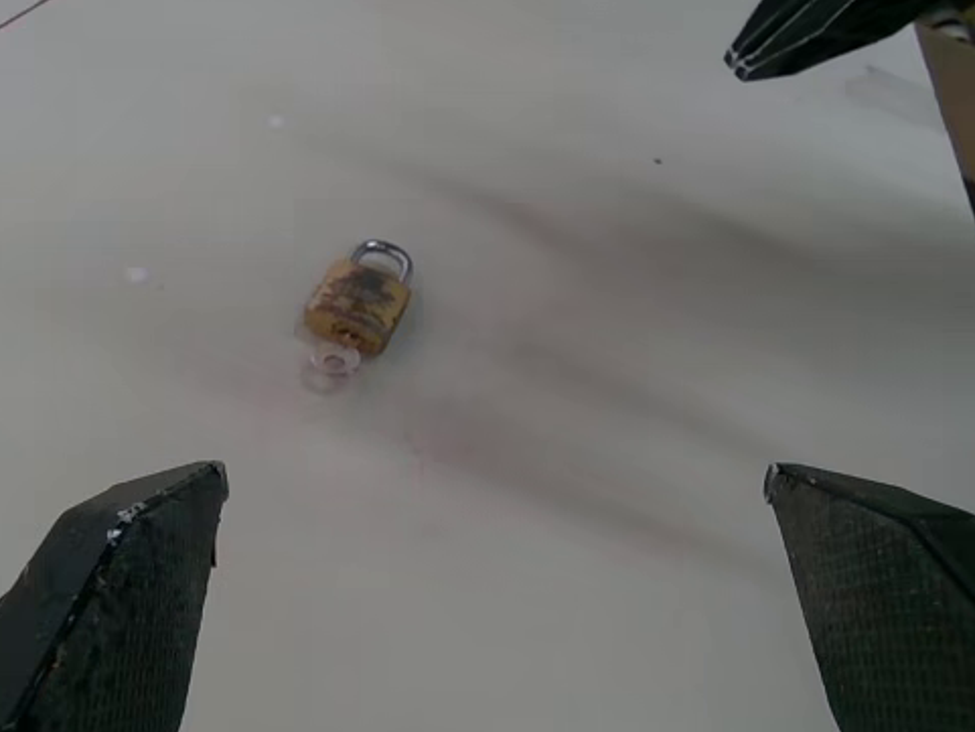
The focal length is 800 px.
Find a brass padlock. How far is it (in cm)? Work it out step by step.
Location: (357, 303)
Edges: (327, 273), (401, 316)
Span in the image = √((401 - 327)² + (316 - 273)²) = 86 px
True span ≈ 2.3 cm
Distance = focal length × true span / span in the image = 800 × 2.3 / 86 = 21.4 cm
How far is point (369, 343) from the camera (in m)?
0.204
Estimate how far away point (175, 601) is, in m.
0.082
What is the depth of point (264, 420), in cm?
18.3
